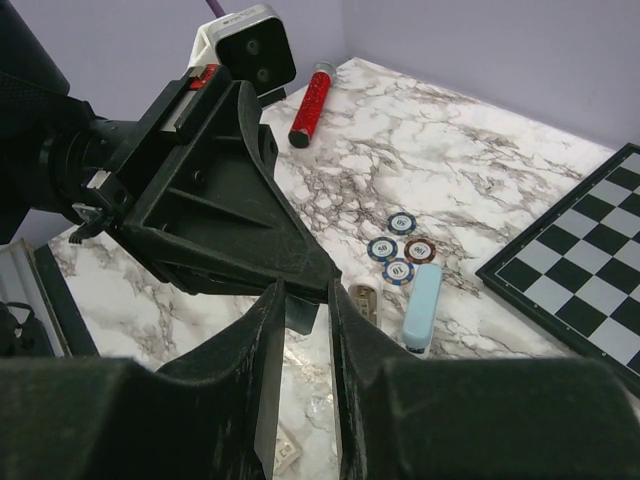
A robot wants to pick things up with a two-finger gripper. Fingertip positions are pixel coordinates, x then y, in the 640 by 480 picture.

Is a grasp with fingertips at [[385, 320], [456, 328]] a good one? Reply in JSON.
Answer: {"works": false, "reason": "blocked"}

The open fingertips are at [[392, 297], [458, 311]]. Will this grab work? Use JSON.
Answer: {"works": true}

